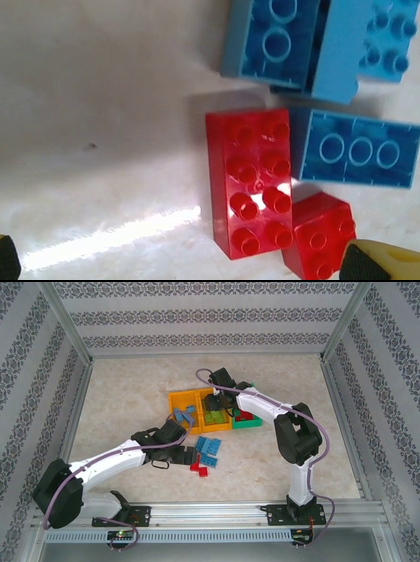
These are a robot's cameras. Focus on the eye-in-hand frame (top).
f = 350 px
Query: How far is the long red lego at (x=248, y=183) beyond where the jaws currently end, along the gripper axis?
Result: 2.1 inches.
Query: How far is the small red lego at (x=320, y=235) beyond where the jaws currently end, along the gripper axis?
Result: 2.2 inches.
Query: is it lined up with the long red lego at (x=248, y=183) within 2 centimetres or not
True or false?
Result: False.
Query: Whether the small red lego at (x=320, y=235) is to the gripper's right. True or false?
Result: True.
